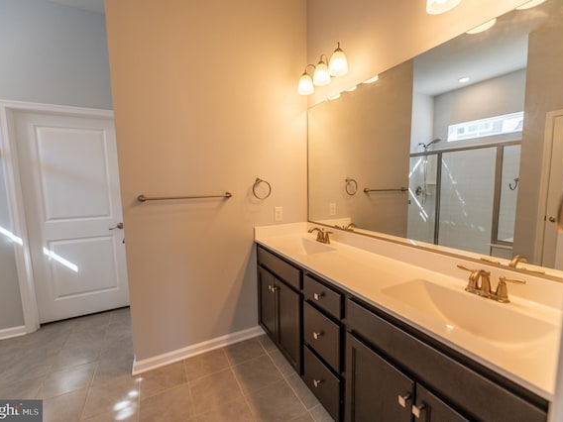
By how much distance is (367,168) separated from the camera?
1954 millimetres

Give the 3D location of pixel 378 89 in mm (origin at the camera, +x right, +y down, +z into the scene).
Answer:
(635, -792, 1751)

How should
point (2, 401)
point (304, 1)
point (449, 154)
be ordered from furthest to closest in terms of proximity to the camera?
point (304, 1) > point (2, 401) > point (449, 154)

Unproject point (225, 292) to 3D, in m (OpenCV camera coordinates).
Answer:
(-0.45, 0.67, 2.23)

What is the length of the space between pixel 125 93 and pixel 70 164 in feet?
4.37

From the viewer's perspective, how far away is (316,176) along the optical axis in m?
2.36

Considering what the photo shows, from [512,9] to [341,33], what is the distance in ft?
3.62

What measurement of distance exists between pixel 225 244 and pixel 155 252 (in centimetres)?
50

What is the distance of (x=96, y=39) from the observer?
257cm

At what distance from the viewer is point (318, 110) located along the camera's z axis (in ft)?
7.47

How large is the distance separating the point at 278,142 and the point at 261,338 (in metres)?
1.68

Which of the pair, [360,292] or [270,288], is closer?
[360,292]

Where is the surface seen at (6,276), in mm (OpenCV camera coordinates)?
(-2357, 567, 2429)

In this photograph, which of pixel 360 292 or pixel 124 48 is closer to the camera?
pixel 360 292

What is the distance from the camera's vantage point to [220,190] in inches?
83.0

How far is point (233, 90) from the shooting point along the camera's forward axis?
2.08 meters

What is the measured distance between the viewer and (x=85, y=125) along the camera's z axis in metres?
2.64

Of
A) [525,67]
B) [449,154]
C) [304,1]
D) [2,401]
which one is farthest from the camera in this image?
[304,1]

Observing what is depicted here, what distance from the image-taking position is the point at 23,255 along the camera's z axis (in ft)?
8.02

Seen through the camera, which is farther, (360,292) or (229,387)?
(229,387)

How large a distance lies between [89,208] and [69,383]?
5.02ft

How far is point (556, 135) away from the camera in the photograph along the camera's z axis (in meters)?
0.99

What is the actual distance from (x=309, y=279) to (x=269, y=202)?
3.01ft
